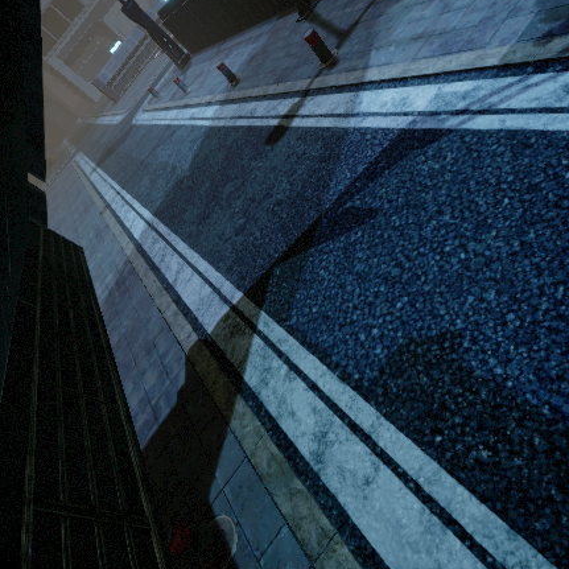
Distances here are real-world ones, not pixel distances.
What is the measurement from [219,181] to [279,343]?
201 inches

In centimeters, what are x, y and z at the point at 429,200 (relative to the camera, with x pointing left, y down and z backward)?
(-144, -82, -405)

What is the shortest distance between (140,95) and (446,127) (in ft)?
88.0

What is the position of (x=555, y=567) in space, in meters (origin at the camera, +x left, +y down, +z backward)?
(-1.37, 1.43, -1.91)

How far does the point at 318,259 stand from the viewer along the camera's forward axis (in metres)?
4.86

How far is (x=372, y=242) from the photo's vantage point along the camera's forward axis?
14.2 feet

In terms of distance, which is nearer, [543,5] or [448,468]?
[448,468]

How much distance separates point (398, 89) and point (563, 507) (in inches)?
210

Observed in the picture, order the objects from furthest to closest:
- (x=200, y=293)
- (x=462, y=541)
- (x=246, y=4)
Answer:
(x=246, y=4) > (x=200, y=293) > (x=462, y=541)

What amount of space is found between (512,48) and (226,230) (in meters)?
4.69

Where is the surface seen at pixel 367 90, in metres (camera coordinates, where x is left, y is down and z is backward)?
(-1.27, -2.87, -6.34)

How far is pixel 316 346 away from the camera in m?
4.10

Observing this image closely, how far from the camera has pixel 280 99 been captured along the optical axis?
891 centimetres

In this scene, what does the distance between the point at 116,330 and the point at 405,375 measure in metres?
6.40

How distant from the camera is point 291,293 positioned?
16.1 feet

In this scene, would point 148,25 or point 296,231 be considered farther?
point 148,25

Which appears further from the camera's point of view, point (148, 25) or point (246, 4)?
point (148, 25)

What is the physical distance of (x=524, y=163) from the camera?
343 cm

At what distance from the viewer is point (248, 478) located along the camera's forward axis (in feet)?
12.3

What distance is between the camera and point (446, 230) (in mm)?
3668

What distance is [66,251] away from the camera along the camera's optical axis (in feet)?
15.9

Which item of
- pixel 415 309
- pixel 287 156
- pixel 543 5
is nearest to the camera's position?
pixel 415 309

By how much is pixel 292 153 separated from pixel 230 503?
5212 mm
